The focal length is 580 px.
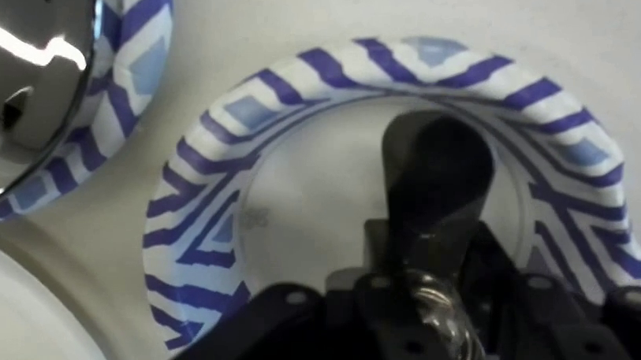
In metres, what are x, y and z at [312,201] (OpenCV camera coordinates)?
(-0.003, 0.007, 0.201)

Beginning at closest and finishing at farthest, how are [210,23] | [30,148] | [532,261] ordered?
[30,148], [210,23], [532,261]

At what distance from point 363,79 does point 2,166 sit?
9.2cm

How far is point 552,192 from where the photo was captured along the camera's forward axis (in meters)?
0.184

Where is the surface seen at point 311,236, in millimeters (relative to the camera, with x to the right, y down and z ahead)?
(-3, 20, 206)

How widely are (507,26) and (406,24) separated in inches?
1.18

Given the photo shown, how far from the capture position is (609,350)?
95 mm

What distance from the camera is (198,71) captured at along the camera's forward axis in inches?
7.28

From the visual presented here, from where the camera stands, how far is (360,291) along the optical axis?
0.405 ft

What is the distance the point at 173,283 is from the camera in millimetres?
172

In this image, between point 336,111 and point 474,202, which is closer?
point 474,202

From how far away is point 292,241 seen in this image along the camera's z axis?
207 mm

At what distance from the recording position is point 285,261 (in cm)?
21.1

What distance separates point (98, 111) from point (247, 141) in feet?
0.130

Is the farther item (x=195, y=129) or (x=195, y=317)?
(x=195, y=317)

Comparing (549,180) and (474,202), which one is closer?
(474,202)

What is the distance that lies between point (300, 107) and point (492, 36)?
0.218ft

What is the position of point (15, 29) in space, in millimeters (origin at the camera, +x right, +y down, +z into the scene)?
(-72, -36, 138)

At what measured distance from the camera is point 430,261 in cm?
15.5

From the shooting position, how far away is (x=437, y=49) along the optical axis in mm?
144

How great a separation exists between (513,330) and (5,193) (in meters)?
0.125

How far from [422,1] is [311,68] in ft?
0.161

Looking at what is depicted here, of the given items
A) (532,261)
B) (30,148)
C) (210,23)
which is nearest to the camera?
(30,148)
